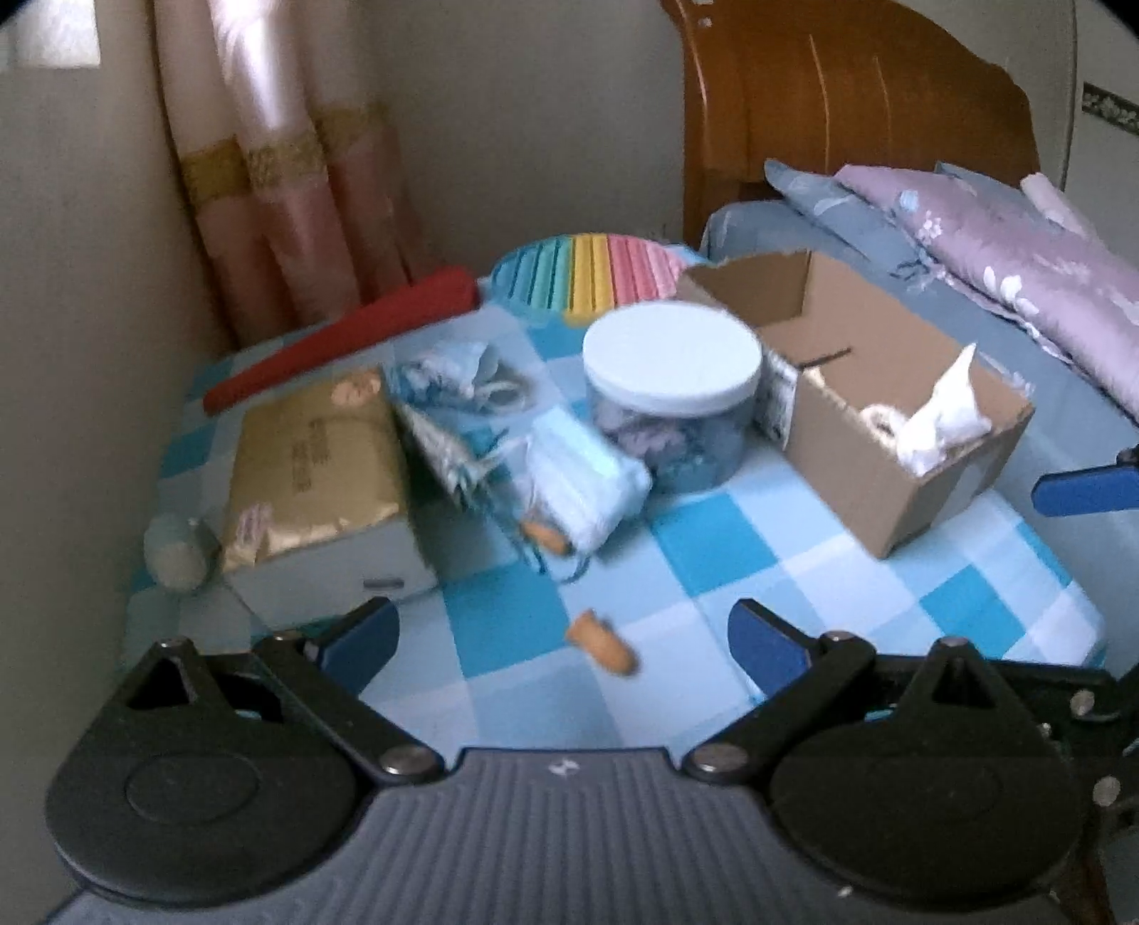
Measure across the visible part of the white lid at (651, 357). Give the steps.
Real span ~ 9.5 cm
Endpoints: (583, 351), (760, 367)
Span in pixels = sqrt((760 - 583)**2 + (367 - 351)**2) = 178 px
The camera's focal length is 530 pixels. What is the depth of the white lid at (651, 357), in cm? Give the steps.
Depth = focal length * real span / span in pixels = 530 * 9.5 / 178 = 28.3 cm
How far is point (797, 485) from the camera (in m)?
0.293
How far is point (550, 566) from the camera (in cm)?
26.7
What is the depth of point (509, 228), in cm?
113.7
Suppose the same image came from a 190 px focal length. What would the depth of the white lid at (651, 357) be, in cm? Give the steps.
Depth = focal length * real span / span in pixels = 190 * 9.5 / 178 = 10.1 cm
